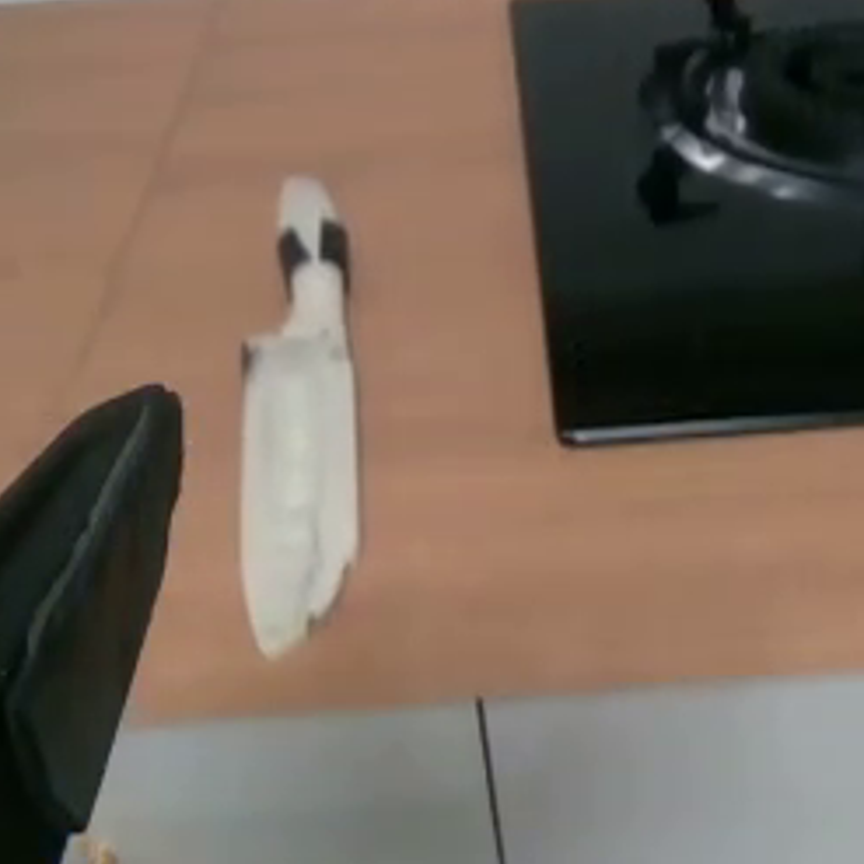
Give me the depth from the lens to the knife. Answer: 0.434 meters
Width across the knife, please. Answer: 0.042 meters
